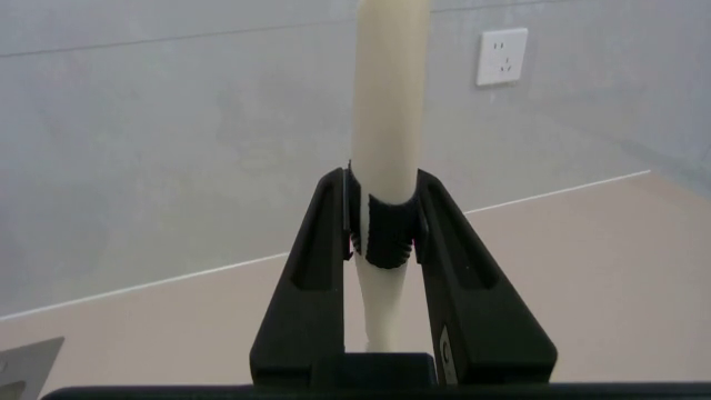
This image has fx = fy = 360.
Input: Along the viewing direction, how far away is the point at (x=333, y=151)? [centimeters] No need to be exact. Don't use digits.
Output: fifty-eight centimetres
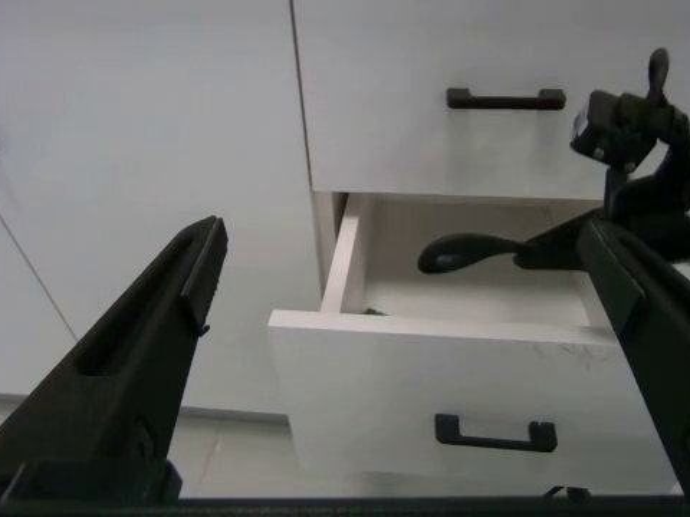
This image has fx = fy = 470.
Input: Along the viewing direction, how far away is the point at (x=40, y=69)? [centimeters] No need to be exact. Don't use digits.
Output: forty-six centimetres
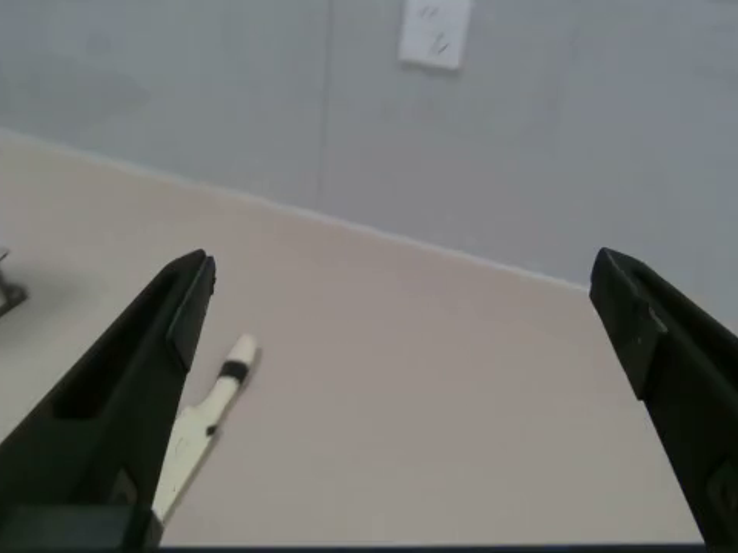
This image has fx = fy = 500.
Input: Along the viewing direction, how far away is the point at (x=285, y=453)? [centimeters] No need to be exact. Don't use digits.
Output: forty-three centimetres
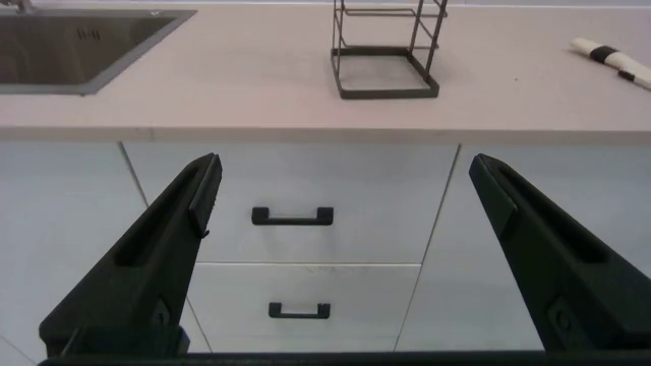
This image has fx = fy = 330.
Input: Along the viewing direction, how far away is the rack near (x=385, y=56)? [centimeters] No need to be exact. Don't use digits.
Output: forty-six centimetres
